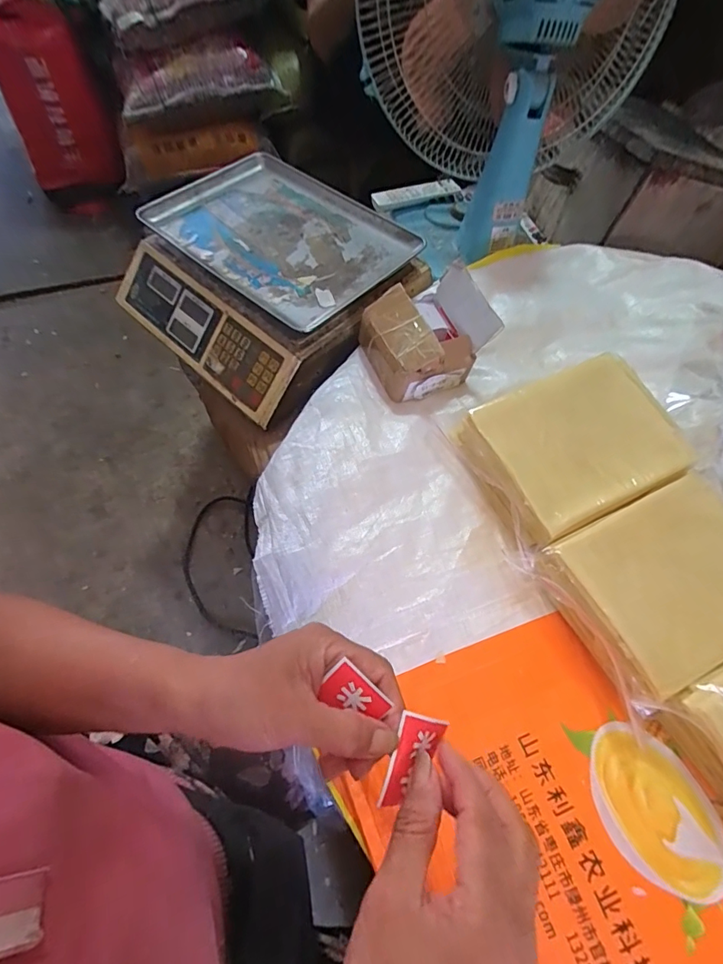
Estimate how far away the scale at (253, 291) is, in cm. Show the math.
Opposite edges: (142, 206), (329, 375)
True span ≈ 34.0 cm
Apparent span = √((329 − 142)² + (375 − 206)²) = 252 px
Focal length ≈ 450 px
Distance from the camera = focal length × true span ÷ apparent span = 450 × 34.0 ÷ 252 = 60.7 cm
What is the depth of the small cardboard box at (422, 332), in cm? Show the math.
Opposite edges: (373, 371), (485, 297)
True span ≈ 15.1 cm
Apparent span = √((485 − 373)² + (371 − 297)²) = 134 px
Distance from the camera = focal length × true span ÷ apparent span = 450 × 15.1 ÷ 134 = 50.7 cm
